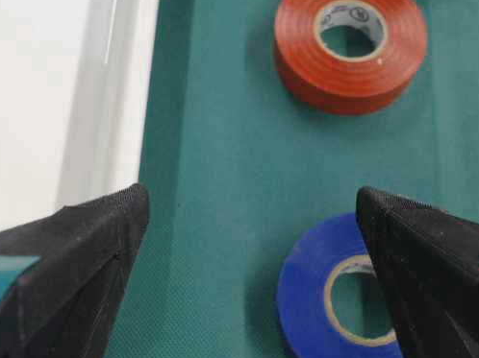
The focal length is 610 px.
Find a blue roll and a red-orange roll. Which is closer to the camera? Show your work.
Blue roll: at (331, 250), depth ~ 25.5 cm
Red-orange roll: at (336, 83), depth ~ 28.5 cm
Comparison: 25.5 < 28.5
Answer: blue roll
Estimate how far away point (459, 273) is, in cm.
10.0
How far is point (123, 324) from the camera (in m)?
0.255
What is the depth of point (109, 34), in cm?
30.9
